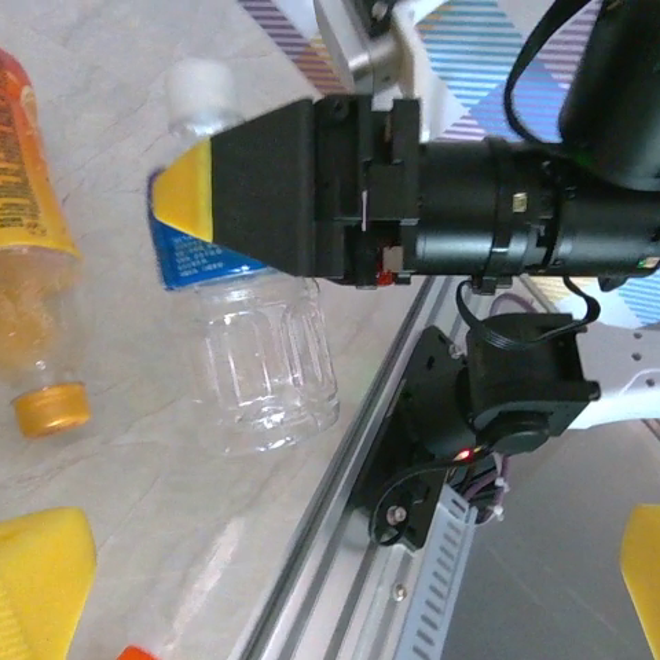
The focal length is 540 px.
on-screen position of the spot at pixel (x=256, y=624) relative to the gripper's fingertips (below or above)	below
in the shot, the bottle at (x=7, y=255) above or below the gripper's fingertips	above
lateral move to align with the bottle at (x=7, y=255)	156 mm to the left
